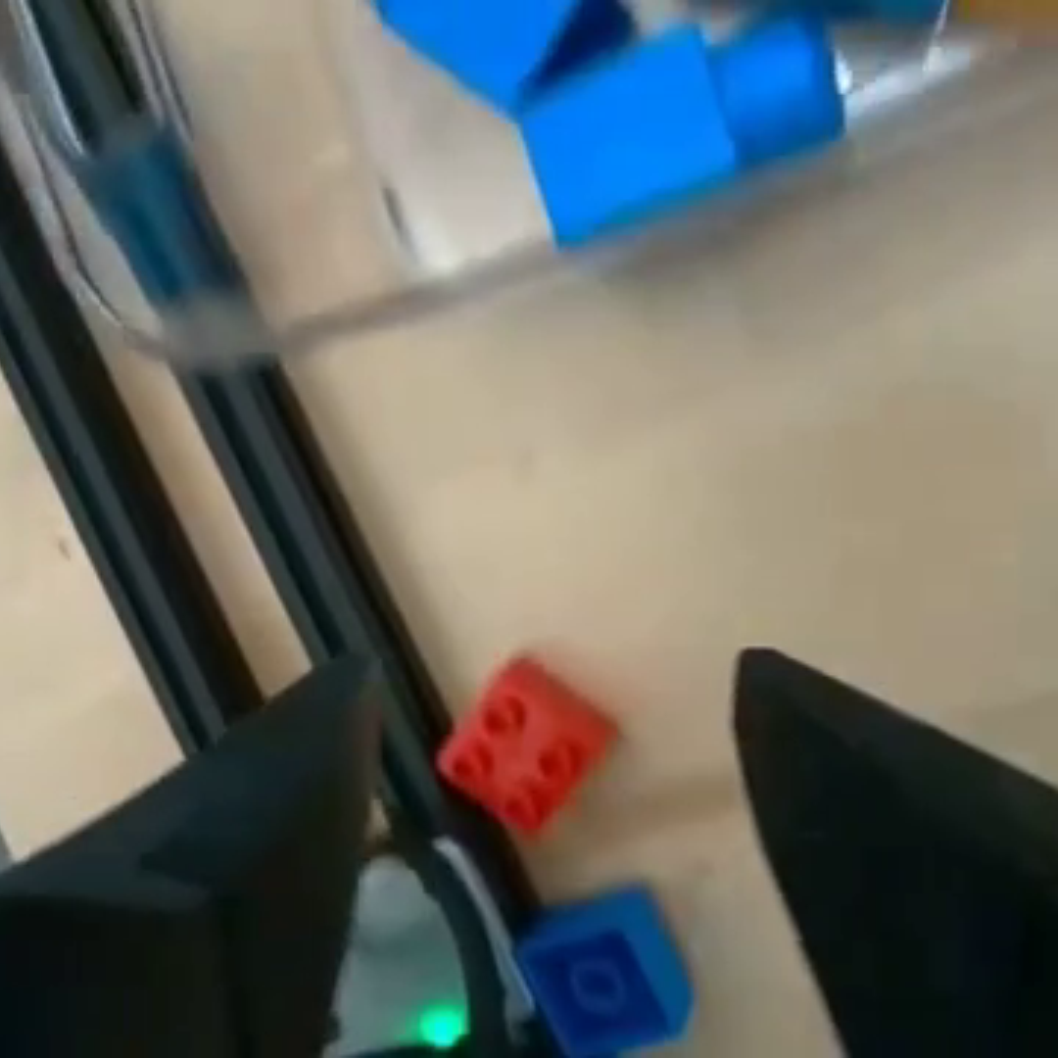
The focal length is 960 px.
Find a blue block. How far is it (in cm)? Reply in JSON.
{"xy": [606, 971], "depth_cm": 23.6}
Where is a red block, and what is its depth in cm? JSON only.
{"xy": [533, 739], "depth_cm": 23.3}
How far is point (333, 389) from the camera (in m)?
0.258
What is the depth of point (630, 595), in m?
0.235
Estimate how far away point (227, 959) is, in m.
0.062
